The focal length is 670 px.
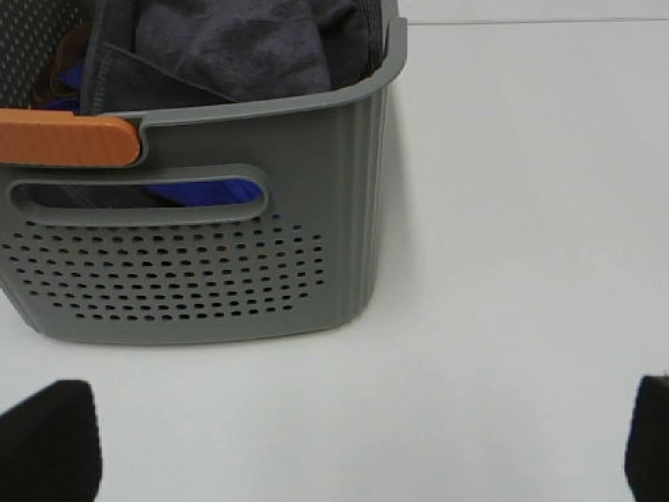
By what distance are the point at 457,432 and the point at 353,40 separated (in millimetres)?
302

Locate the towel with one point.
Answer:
(225, 29)

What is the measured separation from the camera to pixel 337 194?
1.122 ft

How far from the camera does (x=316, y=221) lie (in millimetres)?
354

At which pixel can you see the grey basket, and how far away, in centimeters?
(193, 266), 36.8 centimeters

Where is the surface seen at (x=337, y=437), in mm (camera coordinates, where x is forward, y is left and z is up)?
(390, -2, -108)

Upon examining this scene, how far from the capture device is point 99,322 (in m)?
0.410

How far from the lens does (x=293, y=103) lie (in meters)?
0.293

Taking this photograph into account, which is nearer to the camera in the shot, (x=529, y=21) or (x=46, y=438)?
(x=46, y=438)

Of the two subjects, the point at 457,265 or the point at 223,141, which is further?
the point at 457,265

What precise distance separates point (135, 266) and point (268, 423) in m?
0.120

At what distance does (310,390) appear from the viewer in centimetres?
41.2

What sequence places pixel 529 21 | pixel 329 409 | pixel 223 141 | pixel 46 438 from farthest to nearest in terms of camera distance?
pixel 529 21
pixel 329 409
pixel 223 141
pixel 46 438

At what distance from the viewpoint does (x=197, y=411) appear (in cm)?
40.5

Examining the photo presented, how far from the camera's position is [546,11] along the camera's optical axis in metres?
0.724

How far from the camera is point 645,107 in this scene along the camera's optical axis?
0.601m

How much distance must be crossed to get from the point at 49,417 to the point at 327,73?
1.316ft

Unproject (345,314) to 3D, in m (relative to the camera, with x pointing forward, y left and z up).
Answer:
(0.430, -0.007, -0.041)

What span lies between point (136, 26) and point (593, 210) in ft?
1.246
